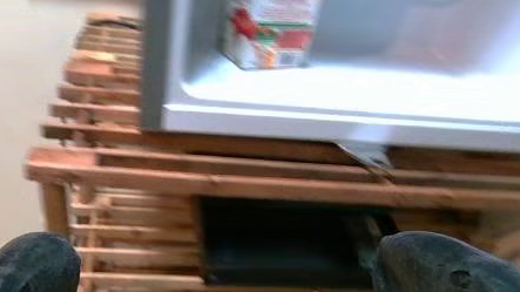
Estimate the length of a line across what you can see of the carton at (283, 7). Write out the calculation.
Actual span ≈ 9.1 cm
Endpoints: (225, 4), (319, 10)
Apparent span = √((319 - 225)² + (10 - 4)²) = 94 px
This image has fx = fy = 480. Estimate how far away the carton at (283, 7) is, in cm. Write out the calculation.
Depth = focal length × actual span / apparent span = 480 × 9.1 / 94 = 46.5 cm
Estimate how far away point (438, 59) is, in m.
0.57
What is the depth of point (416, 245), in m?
0.09
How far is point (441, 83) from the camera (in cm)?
51.9
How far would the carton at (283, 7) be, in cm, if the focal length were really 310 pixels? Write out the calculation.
Depth = focal length × actual span / apparent span = 310 × 9.1 / 94 = 30.0 cm
